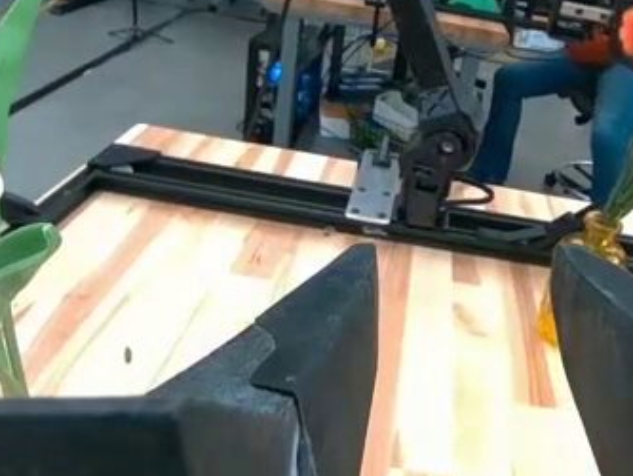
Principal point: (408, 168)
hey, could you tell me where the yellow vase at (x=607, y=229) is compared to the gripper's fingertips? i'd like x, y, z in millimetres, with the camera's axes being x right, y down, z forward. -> (158, 33, 414)
